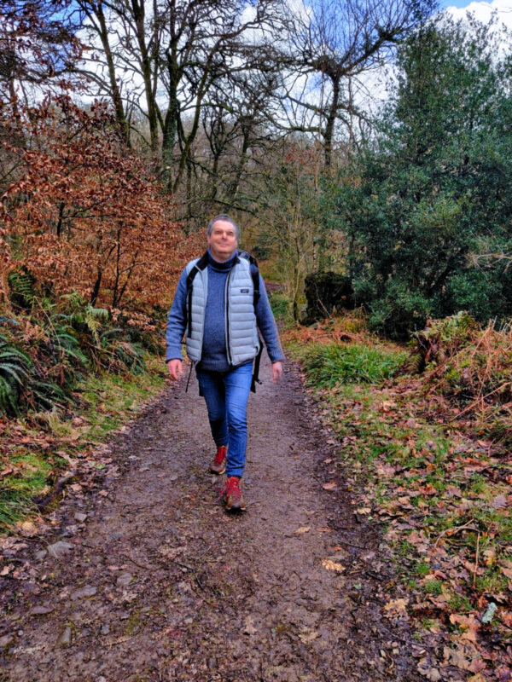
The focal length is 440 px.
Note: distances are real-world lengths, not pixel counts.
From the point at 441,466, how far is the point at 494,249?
7536mm

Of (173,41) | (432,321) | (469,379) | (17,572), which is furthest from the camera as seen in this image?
(173,41)

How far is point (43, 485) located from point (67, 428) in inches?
45.0

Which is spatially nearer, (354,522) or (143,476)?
(354,522)

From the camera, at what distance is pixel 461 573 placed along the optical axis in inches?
108

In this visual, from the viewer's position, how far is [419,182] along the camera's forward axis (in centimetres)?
1062

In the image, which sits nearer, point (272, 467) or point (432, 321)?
point (272, 467)

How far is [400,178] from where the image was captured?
10852 millimetres

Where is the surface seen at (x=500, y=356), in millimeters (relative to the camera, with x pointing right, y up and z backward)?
(2894, -187, -5266)

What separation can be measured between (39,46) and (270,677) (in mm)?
7903

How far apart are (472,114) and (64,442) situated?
11.4 m

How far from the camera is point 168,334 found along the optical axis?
12.4 ft

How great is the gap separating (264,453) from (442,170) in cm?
891

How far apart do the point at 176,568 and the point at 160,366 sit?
6.14m

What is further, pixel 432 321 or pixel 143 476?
pixel 432 321

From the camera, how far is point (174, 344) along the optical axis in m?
3.74

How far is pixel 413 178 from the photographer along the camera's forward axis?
10.6m

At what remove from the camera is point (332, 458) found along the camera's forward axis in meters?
4.96

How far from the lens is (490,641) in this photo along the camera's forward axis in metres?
2.24

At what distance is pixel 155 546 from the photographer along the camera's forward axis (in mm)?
3158

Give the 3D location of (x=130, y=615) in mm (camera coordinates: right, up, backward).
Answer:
(-699, -1535, -2488)

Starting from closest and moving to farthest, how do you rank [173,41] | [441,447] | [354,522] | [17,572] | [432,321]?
[17,572]
[354,522]
[441,447]
[432,321]
[173,41]

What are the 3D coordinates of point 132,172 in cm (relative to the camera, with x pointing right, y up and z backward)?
(-205, 280, -738)
